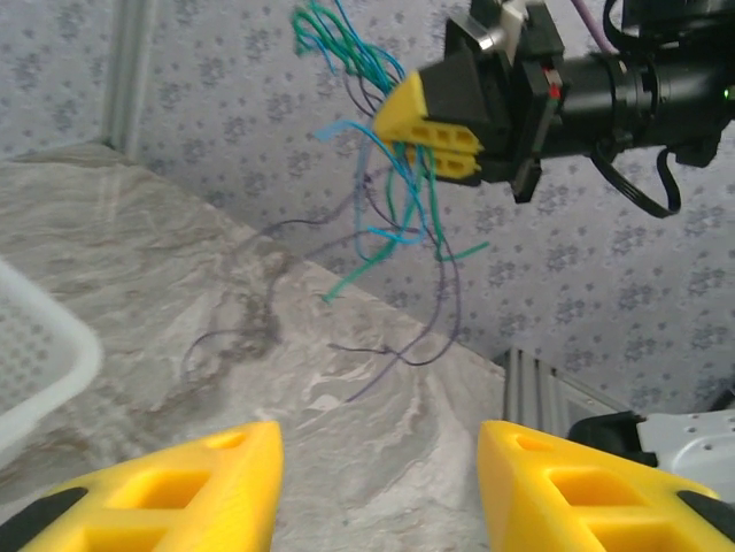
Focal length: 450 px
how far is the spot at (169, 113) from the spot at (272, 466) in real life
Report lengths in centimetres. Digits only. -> 75.3
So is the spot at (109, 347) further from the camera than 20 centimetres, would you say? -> Yes.
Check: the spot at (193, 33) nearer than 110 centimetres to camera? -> Yes.
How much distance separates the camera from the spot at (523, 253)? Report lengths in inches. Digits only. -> 25.6
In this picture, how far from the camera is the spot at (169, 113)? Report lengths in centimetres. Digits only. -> 71.0
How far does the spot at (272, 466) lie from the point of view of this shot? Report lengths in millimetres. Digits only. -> 88
